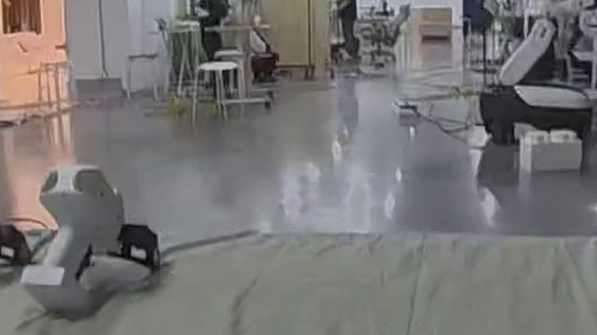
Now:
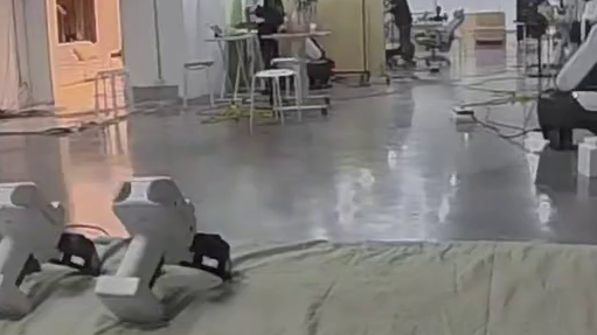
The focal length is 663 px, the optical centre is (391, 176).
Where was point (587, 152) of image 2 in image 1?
[528, 147]
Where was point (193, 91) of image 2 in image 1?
[137, 84]
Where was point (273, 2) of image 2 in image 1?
out of view
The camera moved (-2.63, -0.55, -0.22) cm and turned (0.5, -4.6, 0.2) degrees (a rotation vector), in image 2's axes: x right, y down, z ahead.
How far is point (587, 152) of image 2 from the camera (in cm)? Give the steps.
Match in image 1: (528, 147)
Lens distortion: small
Without the rotation = (528, 147) rotated by (-0.5, 4.6, -0.2) degrees = (584, 152)
Parallax in x = 584 − 587 = -3 px, too small to triangulate
Estimated depth ≈ 340.1 cm
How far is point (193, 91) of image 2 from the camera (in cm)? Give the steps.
Match in image 1: (137, 84)
Lens distortion: too large to triangulate
Estimated depth ≈ 670.2 cm
